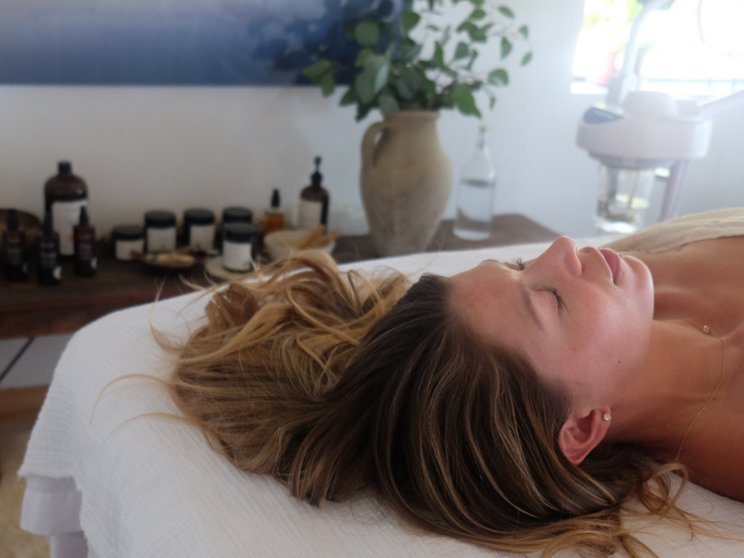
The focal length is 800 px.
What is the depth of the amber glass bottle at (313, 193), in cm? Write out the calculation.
Edges: (318, 155), (311, 230)
Physical size ≈ 20.0 cm
Apparent size = √((318 − 311)² + (230 − 155)²) = 75 px
Depth = focal length × physical size / apparent size = 800 × 20.0 / 75 = 213.3 cm
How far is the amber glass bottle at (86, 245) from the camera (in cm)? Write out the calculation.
Edges: (83, 205), (86, 276)
Physical size ≈ 16.4 cm
Apparent size = √((86 − 83)² + (276 − 205)²) = 71 px
Depth = focal length × physical size / apparent size = 800 × 16.4 / 71 = 184.8 cm
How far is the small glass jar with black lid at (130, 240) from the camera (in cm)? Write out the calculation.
Edges: (128, 224), (128, 261)
Physical size ≈ 8.9 cm
Apparent size = 261 − 224 = 37 px
Depth = focal length × physical size / apparent size = 800 × 8.9 / 37 = 192.4 cm
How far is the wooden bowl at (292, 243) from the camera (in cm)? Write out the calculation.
Edges: (264, 249), (335, 241)
Physical size ≈ 18.3 cm
Apparent size = √((335 − 264)² + (249 − 241)²) = 71 px
Depth = focal length × physical size / apparent size = 800 × 18.3 / 71 = 206.2 cm
